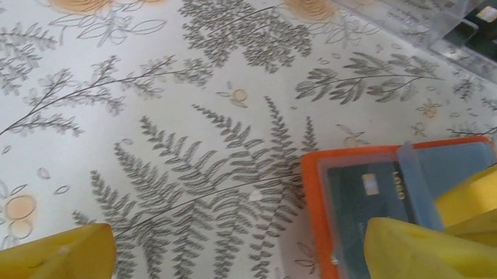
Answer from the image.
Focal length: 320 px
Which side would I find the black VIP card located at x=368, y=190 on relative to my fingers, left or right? right
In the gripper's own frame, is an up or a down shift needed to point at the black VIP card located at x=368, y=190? down
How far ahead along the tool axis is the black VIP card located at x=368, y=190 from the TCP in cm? 6.9
